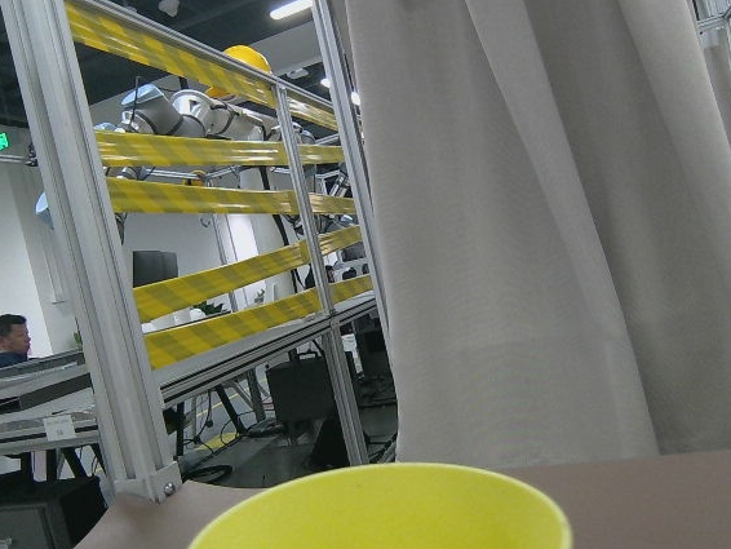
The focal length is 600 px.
1. camera-to-pixel (159, 302) minus camera-to-pixel (182, 535) in meters? No need to be exact. Digits only.
1.06
2. Identify whichever of pixel (691, 198) and pixel (364, 147) lies farther from the camera.
pixel (364, 147)
3. How much is the distance from pixel (159, 302) to pixel (364, 147) in meters? No need to be exact. Digits only.
0.75
4. Between pixel (233, 332) and pixel (619, 67), which is further from where the shot was taken?
pixel (233, 332)
